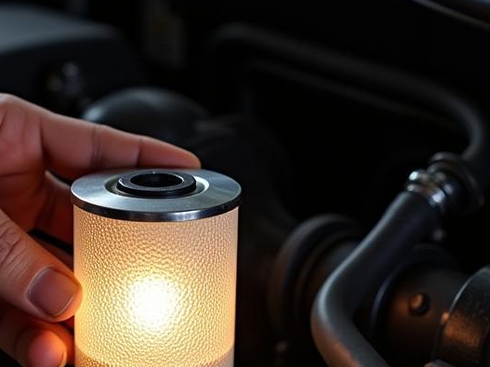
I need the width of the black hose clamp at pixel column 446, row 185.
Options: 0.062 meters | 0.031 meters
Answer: 0.031 meters
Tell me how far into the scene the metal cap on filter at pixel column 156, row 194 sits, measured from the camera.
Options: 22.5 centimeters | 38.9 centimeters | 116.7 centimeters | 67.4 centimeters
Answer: 67.4 centimeters
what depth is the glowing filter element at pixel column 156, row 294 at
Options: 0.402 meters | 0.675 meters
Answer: 0.675 meters
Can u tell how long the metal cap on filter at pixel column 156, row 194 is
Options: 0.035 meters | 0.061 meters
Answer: 0.061 meters
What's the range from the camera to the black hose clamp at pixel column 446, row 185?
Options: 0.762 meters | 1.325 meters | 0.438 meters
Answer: 0.762 meters
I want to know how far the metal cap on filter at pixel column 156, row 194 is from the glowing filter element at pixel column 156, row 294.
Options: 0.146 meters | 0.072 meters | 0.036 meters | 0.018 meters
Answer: 0.036 meters
